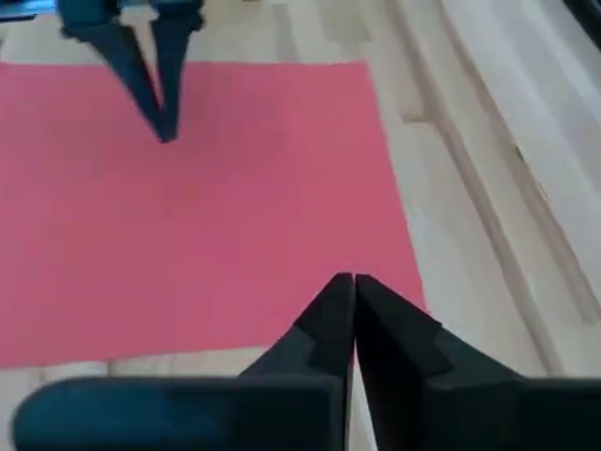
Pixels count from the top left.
[INFO] the spot at (299, 257) distance to camera: 25.5 cm
[INFO] camera range to the spot at (541, 68): 36.1 cm
[INFO] deeper object, the spot at (587, 393) vs the spot at (460, 368): the spot at (460, 368)
[INFO] the spot at (580, 55) distance from viewpoint: 37.4 cm
[INFO] sensor-to-spot at (226, 335) distance: 22.9 cm
[INFO] est. distance the spot at (536, 244) to the spot at (299, 257): 16.2 cm
[INFO] the spot at (541, 68) → the spot at (226, 335) length: 36.1 cm
[INFO] range to the spot at (536, 244): 26.8 cm
